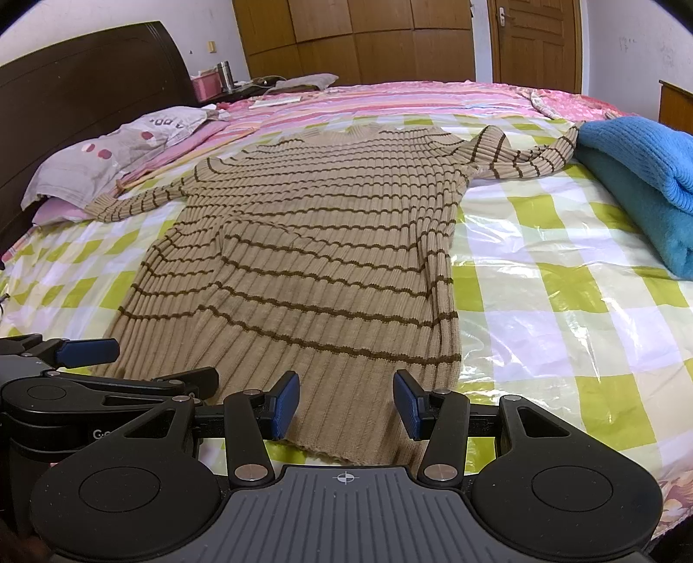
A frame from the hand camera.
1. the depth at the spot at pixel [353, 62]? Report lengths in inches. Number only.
73.9
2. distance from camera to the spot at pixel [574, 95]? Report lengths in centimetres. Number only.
88.5
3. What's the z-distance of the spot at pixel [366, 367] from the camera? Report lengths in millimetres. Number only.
194
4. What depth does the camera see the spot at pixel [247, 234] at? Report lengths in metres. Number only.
0.289
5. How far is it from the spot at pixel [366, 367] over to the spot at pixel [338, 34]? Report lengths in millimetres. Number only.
2456
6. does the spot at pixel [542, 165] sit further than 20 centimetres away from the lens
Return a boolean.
True
